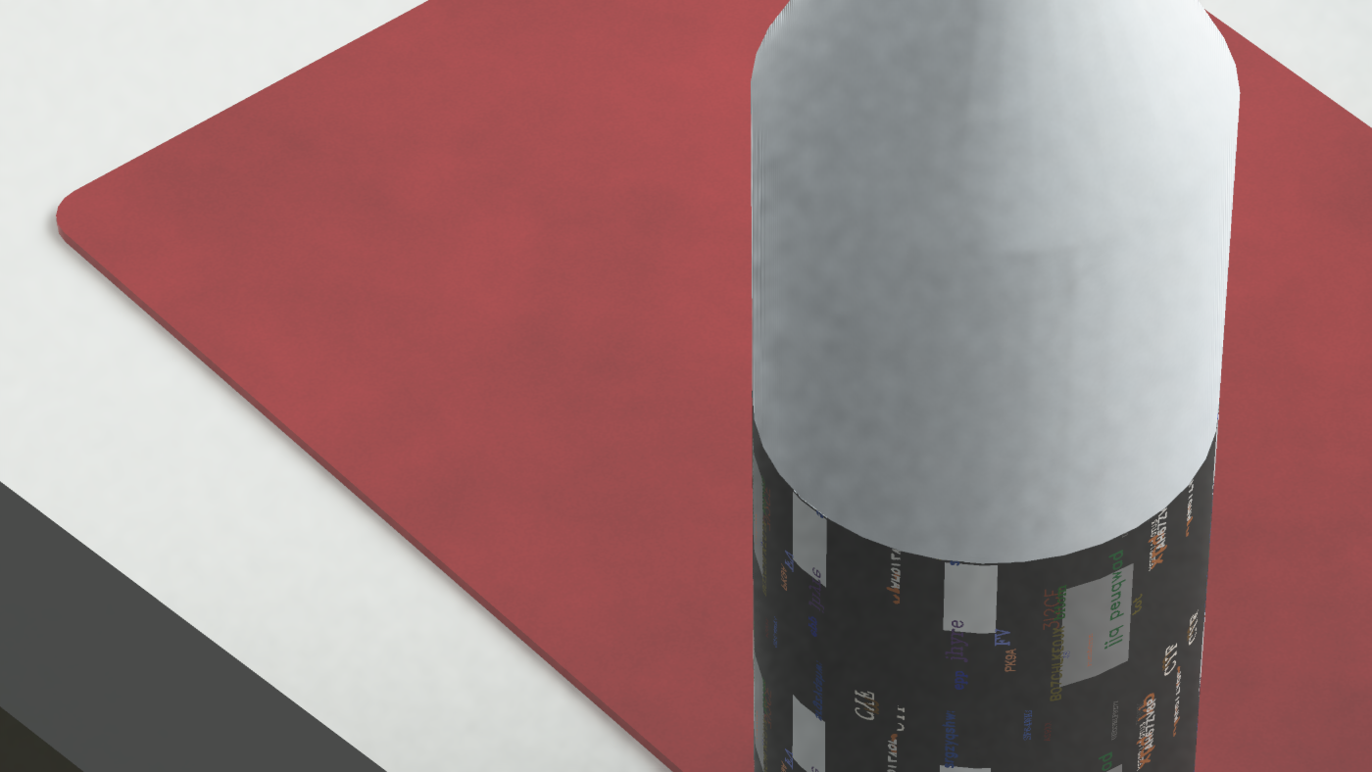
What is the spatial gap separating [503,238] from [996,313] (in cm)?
35.3

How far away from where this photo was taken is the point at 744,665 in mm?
1325

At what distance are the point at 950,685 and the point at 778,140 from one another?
0.12 m

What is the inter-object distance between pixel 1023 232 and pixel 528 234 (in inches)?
14.30

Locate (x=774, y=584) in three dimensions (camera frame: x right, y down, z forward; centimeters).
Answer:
(1.7, 3.8, 116.9)

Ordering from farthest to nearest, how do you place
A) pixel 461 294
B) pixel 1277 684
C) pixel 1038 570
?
pixel 461 294, pixel 1277 684, pixel 1038 570

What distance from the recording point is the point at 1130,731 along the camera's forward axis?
1.18m

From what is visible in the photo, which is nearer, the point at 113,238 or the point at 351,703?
the point at 351,703

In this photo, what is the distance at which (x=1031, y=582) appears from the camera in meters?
1.13

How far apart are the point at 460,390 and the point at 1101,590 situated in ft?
0.92

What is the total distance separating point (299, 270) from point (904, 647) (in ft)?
1.01

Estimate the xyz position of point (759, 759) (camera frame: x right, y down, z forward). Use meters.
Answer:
(0.014, 0.074, 1.218)

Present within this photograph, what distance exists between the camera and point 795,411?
44.44 inches

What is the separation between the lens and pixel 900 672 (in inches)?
45.42

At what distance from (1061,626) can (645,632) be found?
0.20 m

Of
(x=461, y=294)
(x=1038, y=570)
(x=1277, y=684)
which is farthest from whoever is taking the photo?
(x=461, y=294)

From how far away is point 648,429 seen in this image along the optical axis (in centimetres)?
137.8

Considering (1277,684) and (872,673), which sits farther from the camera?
(1277,684)

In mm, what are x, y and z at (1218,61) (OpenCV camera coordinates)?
(95, -58, 1099)

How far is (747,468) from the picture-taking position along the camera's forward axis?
4.489ft

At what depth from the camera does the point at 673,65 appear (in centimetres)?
146.7

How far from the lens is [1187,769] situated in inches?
47.60

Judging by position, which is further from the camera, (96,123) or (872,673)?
(96,123)
